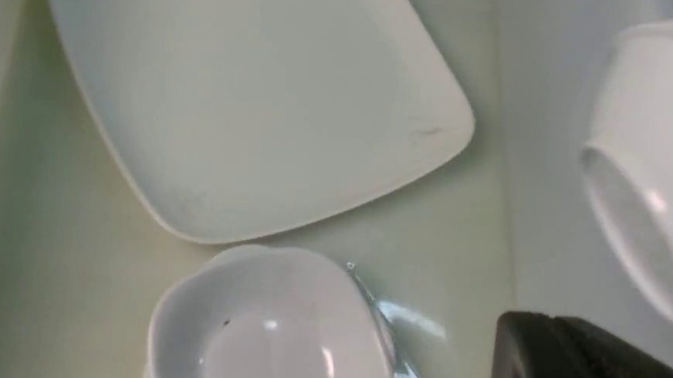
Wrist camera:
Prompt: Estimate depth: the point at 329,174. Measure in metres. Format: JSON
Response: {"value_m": 0.445}

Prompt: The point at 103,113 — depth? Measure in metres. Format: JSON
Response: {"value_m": 0.417}

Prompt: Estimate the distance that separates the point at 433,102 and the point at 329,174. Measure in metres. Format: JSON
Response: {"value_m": 0.093}

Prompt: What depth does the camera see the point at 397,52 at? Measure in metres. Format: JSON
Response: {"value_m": 0.492}

